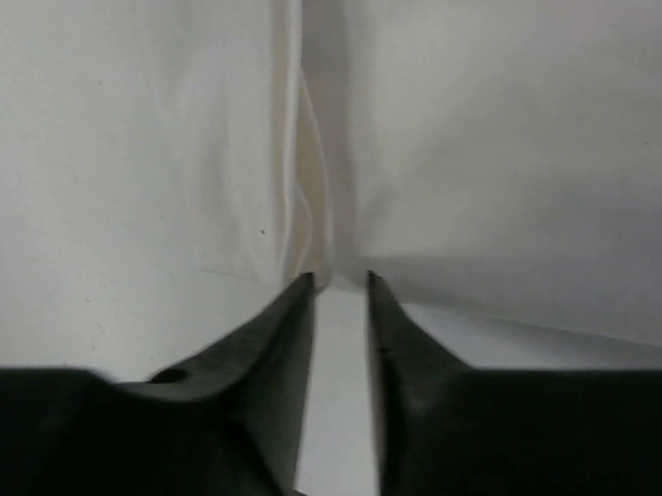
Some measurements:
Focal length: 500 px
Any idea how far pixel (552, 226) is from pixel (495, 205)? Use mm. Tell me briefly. ~16 millimeters
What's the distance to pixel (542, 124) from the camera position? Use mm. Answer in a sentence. Its depth is about 118 millimeters.
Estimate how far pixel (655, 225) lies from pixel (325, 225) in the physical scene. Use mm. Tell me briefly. 98 millimeters or so.
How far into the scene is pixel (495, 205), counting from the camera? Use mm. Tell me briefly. About 134 millimeters.
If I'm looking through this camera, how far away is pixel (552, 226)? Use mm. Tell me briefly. About 127 millimeters from the camera.
